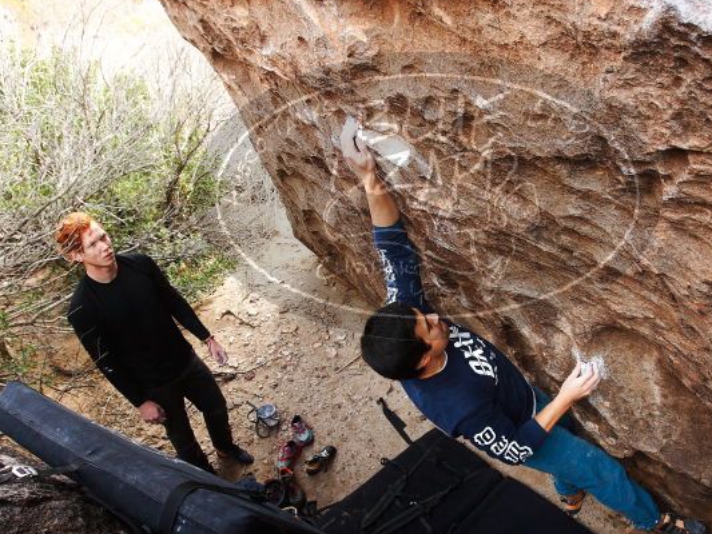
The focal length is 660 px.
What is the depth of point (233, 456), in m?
4.20
